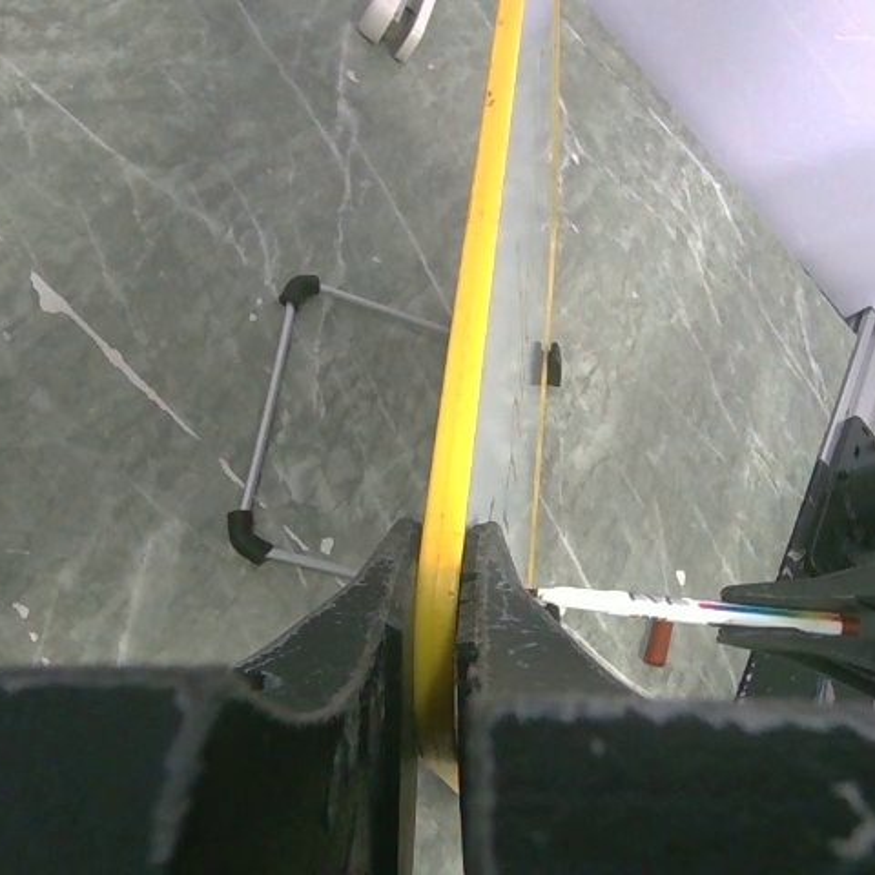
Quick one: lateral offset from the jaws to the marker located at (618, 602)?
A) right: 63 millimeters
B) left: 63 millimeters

A)

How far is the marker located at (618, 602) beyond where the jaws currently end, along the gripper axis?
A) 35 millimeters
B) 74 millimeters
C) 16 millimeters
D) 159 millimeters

B)

